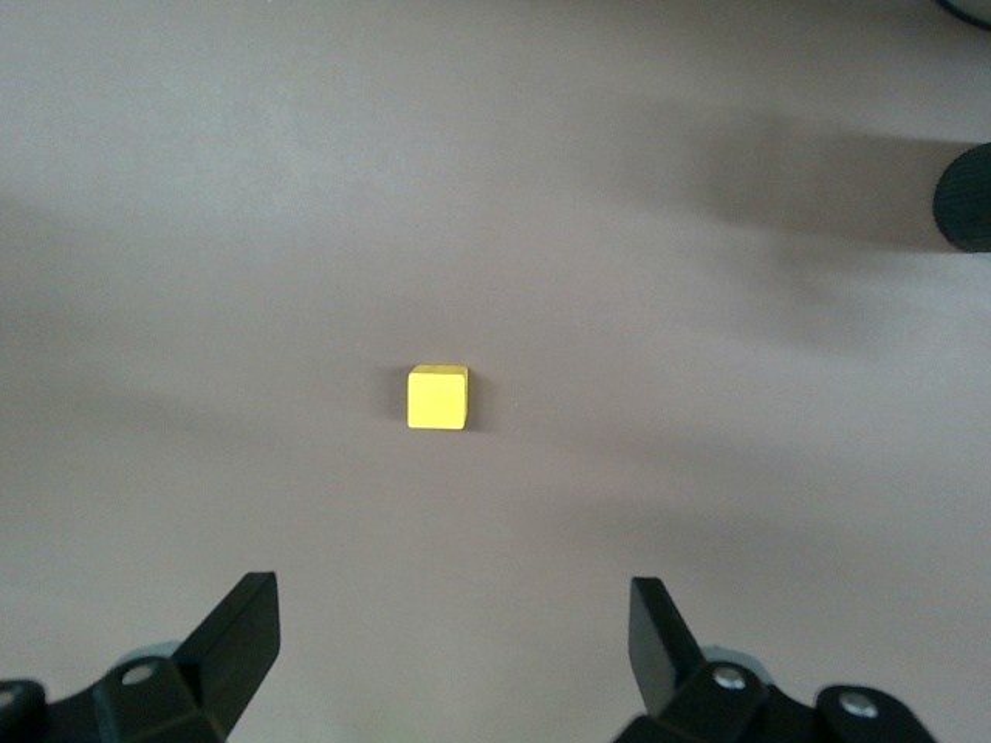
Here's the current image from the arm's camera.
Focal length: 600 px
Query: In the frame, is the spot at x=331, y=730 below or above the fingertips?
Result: below
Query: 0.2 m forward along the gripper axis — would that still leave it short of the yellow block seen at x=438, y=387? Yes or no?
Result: yes
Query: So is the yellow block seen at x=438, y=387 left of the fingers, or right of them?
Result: left
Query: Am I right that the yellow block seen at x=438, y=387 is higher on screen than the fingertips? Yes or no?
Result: yes
